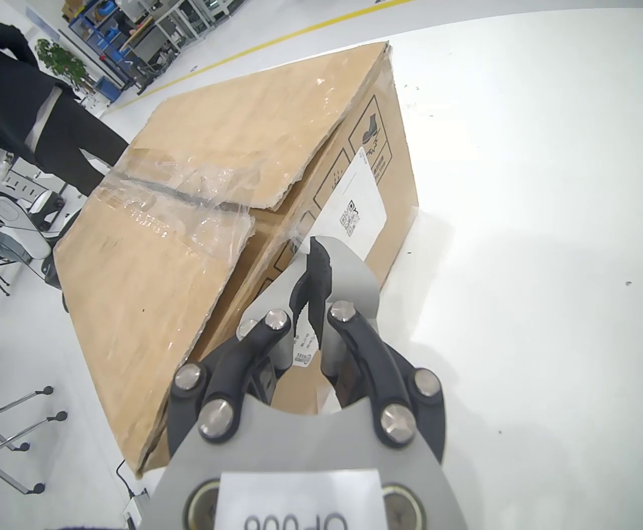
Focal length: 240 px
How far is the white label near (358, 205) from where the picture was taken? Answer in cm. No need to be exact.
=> 16 cm
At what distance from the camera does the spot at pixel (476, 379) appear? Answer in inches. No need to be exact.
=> 7 in
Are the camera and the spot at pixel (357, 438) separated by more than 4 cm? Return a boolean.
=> true
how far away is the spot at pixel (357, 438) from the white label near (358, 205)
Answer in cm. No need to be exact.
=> 13 cm
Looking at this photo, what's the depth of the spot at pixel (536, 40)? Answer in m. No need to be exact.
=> 0.26 m
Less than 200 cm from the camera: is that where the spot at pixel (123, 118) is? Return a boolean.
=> false
